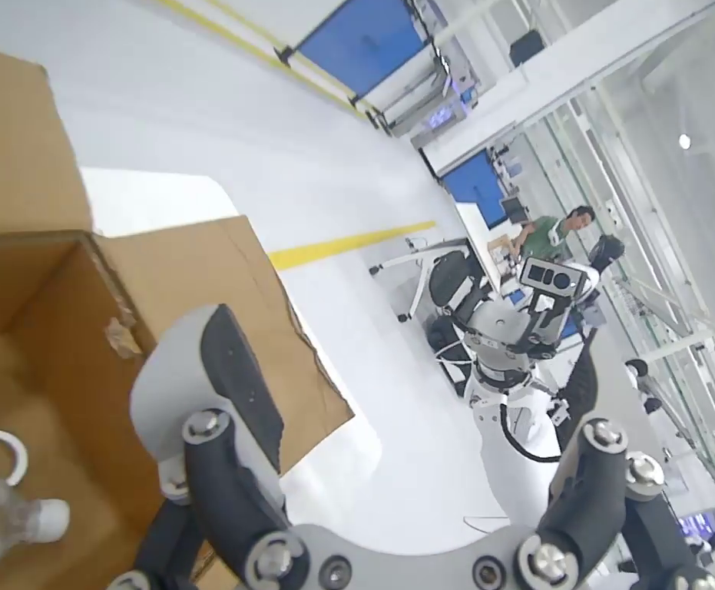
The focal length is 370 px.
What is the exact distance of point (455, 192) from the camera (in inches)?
218.44

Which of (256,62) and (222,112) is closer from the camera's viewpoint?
(222,112)

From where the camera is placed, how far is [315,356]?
35.9 centimetres

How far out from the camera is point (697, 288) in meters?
4.61

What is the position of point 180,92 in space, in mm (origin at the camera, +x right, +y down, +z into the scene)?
(-854, -979, 1917)

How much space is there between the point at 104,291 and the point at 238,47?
117.13 inches

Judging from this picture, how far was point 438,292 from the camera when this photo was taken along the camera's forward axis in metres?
0.34

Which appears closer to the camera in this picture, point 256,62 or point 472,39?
point 256,62

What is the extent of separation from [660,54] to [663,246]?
8.505 feet

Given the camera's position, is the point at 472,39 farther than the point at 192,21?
Yes

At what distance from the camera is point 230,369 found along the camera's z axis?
4.07 inches

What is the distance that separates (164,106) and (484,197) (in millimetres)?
4568

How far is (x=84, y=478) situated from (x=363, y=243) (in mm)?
2520

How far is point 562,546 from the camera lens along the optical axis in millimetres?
57

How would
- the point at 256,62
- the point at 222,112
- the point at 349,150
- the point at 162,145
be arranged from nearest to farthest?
the point at 162,145
the point at 222,112
the point at 256,62
the point at 349,150

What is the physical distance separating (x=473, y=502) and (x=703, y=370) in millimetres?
4992

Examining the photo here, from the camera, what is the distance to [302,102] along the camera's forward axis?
124.10 inches

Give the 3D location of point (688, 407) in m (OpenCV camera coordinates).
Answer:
(4.985, 1.697, 4.709)

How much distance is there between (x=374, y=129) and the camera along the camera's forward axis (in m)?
4.47

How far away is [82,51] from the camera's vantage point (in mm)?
1529

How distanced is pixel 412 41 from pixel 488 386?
3.88 m

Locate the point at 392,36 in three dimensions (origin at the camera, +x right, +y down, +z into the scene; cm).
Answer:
(29.3, -224.2, 322.8)

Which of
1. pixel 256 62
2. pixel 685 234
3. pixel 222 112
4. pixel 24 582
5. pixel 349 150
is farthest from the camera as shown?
pixel 685 234
